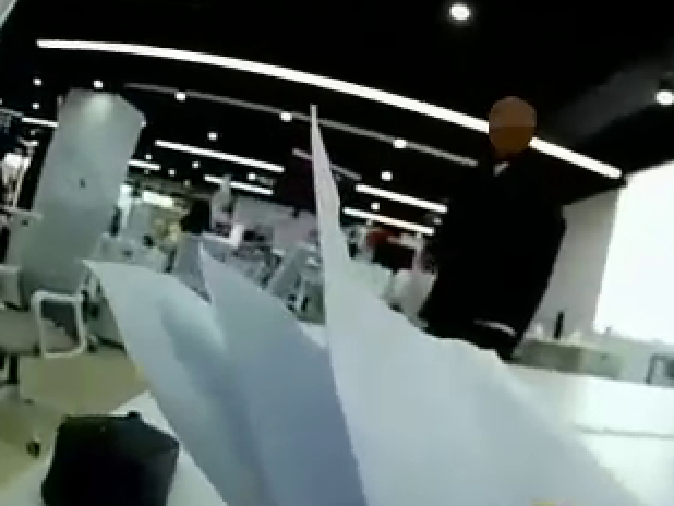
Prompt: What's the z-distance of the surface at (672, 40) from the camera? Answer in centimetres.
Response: 223.8 centimetres

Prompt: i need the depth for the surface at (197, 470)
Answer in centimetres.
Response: 23.4 centimetres

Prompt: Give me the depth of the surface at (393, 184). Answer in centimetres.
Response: 585.3 centimetres

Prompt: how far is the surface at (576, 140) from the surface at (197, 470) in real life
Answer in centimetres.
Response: 498.9 centimetres

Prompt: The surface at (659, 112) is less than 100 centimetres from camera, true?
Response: no

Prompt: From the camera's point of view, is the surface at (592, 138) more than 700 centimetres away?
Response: no

